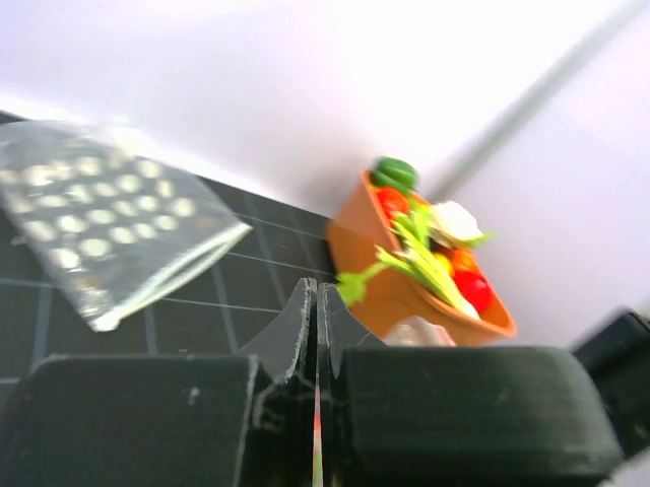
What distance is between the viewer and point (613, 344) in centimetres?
25.6

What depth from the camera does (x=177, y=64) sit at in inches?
23.69

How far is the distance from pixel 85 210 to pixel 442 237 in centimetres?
60.5

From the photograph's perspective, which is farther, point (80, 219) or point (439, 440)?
point (80, 219)

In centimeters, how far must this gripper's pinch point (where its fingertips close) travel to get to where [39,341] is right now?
35.3

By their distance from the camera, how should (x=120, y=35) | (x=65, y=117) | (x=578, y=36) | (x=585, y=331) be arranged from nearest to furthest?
(x=120, y=35) → (x=65, y=117) → (x=585, y=331) → (x=578, y=36)

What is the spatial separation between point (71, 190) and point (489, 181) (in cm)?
83.8

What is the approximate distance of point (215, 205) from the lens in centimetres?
59.7

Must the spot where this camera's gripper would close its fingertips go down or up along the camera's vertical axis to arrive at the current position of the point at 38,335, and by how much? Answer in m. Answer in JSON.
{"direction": "down", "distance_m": 0.067}

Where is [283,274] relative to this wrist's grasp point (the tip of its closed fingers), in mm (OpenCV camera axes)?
(-68, 31, 531)

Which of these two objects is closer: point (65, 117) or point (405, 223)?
point (405, 223)

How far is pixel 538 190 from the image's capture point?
0.851 m

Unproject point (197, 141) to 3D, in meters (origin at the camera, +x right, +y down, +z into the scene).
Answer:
(-0.227, -0.184, 0.704)

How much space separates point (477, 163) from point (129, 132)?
0.764 meters

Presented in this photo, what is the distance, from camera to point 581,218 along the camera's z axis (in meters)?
0.780

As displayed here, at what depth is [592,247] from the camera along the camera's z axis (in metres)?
0.755

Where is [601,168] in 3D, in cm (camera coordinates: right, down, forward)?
(53.9, -15.0, 77.0)

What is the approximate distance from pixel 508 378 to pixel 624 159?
917 mm

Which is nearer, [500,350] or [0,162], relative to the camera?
[500,350]

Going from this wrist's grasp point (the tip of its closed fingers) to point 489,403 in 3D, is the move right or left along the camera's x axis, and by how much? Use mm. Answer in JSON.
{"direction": "right", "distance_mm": 16}

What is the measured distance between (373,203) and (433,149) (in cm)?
31.5

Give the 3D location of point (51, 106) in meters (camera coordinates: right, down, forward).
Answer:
(-0.404, -0.206, 0.580)

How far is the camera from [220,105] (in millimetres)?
671

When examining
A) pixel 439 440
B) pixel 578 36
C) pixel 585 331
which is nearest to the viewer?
pixel 439 440

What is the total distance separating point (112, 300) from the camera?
434mm

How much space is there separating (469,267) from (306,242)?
0.327 m

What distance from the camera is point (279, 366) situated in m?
0.072
